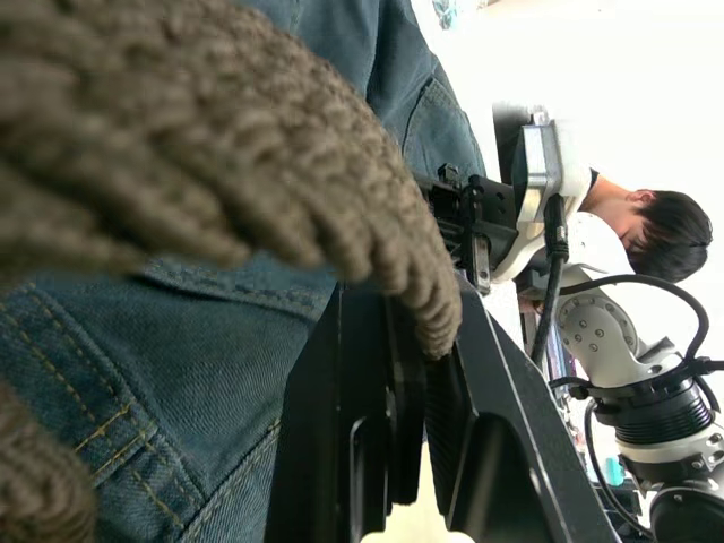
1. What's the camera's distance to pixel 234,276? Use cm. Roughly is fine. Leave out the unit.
18
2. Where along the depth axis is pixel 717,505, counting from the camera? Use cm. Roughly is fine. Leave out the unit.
25
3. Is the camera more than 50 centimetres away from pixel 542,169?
no
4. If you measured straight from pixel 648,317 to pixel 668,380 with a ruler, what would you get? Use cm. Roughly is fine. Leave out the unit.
4
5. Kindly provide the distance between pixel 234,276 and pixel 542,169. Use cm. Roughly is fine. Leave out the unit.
15
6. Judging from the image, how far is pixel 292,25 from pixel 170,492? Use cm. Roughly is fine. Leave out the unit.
22
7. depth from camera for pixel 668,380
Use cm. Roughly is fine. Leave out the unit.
26
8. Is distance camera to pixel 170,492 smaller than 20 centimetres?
yes
